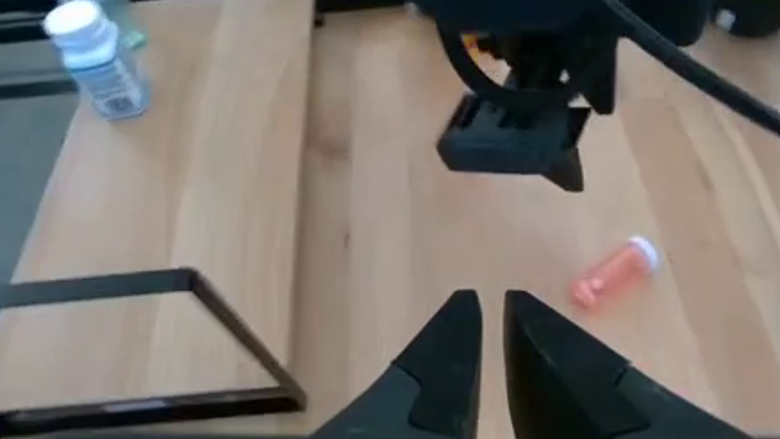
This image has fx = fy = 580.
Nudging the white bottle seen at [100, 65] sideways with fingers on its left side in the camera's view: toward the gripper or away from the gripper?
toward the gripper
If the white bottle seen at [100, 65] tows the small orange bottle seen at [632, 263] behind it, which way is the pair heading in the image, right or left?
left
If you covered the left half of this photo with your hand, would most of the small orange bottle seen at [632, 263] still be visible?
yes
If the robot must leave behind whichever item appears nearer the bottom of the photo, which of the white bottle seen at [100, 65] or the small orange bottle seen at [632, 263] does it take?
the white bottle
